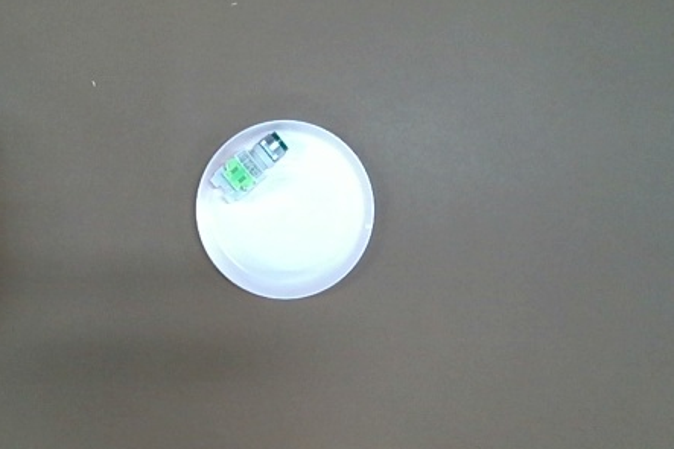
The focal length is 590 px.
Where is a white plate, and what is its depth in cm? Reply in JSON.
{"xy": [309, 242], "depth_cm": 62.6}
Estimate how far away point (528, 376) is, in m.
0.644
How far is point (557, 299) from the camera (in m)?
0.633
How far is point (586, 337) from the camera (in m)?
0.638
